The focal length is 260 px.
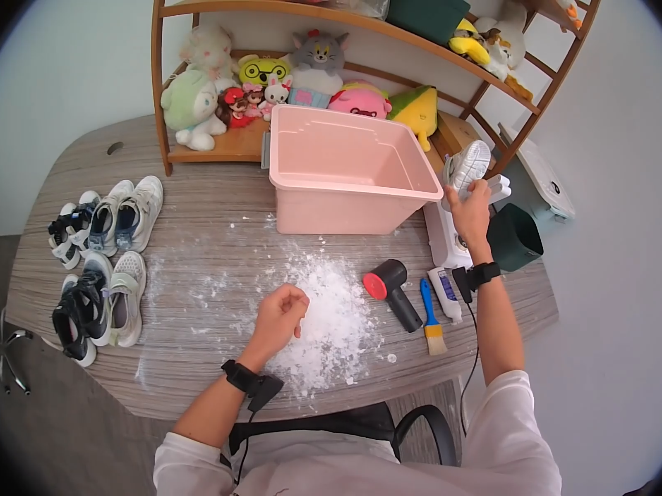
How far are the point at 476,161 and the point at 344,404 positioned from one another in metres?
0.525

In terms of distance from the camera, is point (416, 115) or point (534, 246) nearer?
point (534, 246)

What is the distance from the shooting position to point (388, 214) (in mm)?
500

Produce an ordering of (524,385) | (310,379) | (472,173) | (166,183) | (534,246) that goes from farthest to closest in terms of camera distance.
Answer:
(534,246) > (166,183) > (472,173) > (310,379) > (524,385)

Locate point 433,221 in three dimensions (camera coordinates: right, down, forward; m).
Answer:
(0.263, -0.070, 0.618)

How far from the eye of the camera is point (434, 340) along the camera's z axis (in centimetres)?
48.3

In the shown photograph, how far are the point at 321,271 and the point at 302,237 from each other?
0.086 metres

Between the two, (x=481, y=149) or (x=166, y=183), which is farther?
(x=166, y=183)

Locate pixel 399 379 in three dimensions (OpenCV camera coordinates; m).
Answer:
(0.131, 0.254, 0.434)

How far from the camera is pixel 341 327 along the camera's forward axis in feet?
1.508

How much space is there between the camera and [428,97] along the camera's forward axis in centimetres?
65.3

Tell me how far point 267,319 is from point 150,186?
0.387 metres

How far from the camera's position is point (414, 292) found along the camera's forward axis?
53.7 centimetres

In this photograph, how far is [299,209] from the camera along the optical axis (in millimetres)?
447

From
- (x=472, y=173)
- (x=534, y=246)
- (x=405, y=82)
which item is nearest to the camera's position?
(x=472, y=173)

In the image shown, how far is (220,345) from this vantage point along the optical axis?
385mm

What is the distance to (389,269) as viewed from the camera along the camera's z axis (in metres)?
0.480

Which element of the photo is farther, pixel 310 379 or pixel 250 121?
pixel 250 121

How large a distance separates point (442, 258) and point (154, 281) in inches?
24.85

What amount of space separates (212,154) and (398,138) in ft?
1.425

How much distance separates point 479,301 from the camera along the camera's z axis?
391 millimetres

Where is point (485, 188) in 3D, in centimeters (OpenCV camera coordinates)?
(30.4, -11.9, 42.6)

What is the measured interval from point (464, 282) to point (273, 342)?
0.350m
